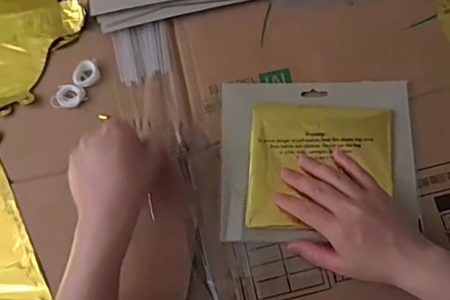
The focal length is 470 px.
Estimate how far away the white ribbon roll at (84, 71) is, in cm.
50.4
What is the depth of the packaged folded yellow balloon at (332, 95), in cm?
47.1
